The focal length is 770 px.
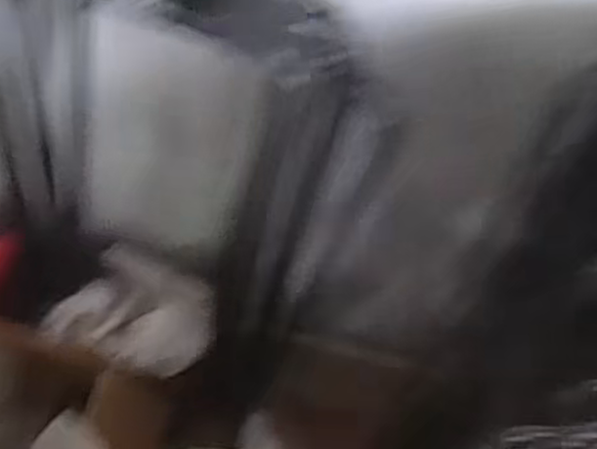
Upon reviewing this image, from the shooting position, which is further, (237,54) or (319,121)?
(319,121)

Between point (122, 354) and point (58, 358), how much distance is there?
9.2 cm

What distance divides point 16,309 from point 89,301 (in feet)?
0.34

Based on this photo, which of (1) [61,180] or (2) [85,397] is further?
(2) [85,397]

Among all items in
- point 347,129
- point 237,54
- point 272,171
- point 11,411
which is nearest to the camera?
point 237,54

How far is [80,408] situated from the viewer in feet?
3.44

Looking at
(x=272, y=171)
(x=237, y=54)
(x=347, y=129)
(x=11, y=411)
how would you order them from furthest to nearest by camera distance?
(x=11, y=411), (x=272, y=171), (x=347, y=129), (x=237, y=54)

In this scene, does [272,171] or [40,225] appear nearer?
[272,171]

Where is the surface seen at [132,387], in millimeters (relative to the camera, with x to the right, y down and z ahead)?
(-243, 238, 1097)

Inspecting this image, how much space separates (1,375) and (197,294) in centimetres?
30.7

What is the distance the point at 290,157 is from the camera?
0.82 metres

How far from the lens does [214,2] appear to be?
2.155 ft

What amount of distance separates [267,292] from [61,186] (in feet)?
0.99

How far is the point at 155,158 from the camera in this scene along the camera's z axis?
39.45 inches

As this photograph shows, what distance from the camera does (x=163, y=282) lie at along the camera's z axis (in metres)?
1.12

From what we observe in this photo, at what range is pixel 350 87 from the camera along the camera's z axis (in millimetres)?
726

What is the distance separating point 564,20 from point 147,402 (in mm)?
753

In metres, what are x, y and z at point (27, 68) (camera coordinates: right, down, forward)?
(-0.290, -0.167, 0.796)

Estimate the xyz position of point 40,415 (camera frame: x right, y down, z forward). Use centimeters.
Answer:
(-34.9, 25.8, 100.4)

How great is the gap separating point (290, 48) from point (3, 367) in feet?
2.06

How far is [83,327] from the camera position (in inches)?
42.31

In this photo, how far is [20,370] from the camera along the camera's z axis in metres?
1.03

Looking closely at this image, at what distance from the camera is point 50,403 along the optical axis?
101.9 centimetres
